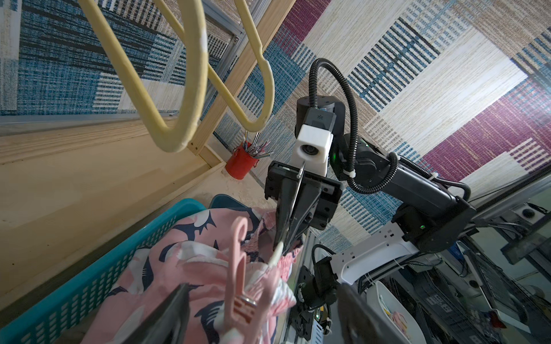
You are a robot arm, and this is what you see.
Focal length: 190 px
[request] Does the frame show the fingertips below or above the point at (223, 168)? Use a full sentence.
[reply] The fingertips appear below the point at (223, 168) in the frame.
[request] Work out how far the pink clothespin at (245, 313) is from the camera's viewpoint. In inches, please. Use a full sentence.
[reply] The photo places the pink clothespin at (245, 313) at a depth of 3 inches.
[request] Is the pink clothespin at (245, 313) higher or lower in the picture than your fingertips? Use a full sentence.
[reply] In the picture, the pink clothespin at (245, 313) appears lower than the fingertips.
